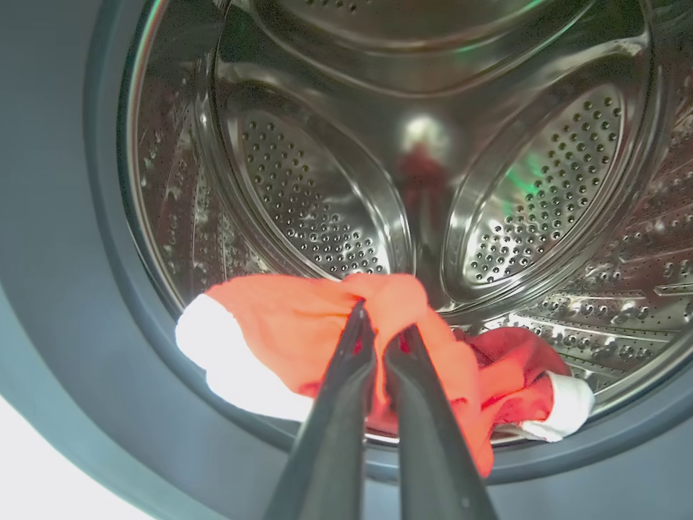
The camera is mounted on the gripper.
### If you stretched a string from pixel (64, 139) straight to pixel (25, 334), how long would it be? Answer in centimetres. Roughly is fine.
My estimate is 8 cm.

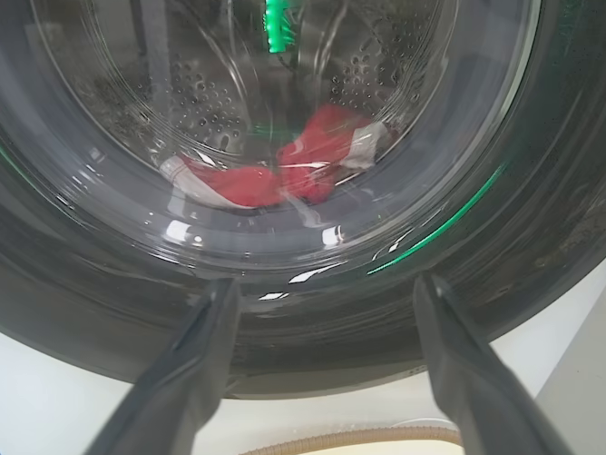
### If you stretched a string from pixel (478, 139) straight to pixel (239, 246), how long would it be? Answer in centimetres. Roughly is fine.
My estimate is 19 cm.

